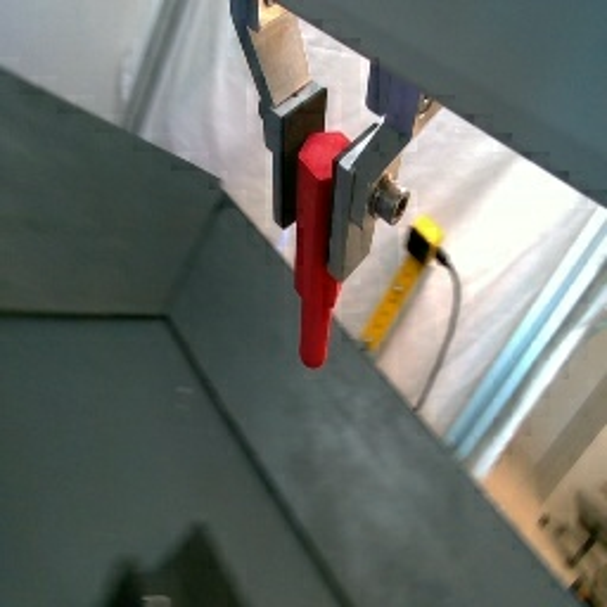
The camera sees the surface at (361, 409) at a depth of 52.0 centimetres.
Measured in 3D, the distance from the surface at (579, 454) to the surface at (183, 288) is 386.9 centimetres.
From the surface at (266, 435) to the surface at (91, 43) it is 83.9 centimetres.
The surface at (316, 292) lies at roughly 15.5 centimetres from the camera.
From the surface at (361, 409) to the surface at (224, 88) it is 61.5 centimetres.
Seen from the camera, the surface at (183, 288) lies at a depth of 61.5 centimetres.
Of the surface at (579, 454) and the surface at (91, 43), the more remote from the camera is the surface at (579, 454).
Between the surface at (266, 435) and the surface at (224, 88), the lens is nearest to the surface at (266, 435).
